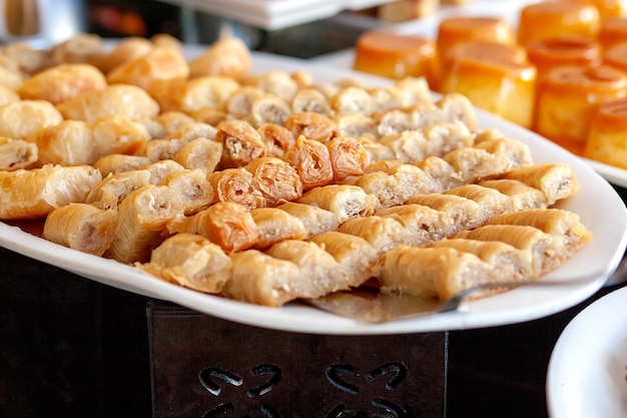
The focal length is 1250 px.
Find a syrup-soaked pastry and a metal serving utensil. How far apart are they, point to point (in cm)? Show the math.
Syrup-soaked pastry: pixel (431, 271), depth ≈ 64.6 cm
Metal serving utensil: pixel (410, 303), depth ≈ 64.9 cm
Gap in the image plane ≈ 2.0 cm
Depth gap = 64.9 - 64.6 = 0.3 cm
Distance = sqrt(gap in the image plane^2 + depth gap^2) = sqrt(2.0^2 + 0.3^2) = 2.0 cm
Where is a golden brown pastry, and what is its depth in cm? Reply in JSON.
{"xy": [111, 104], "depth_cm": 85.0}
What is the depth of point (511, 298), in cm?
64.1
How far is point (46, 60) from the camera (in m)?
1.006
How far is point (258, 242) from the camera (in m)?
0.677
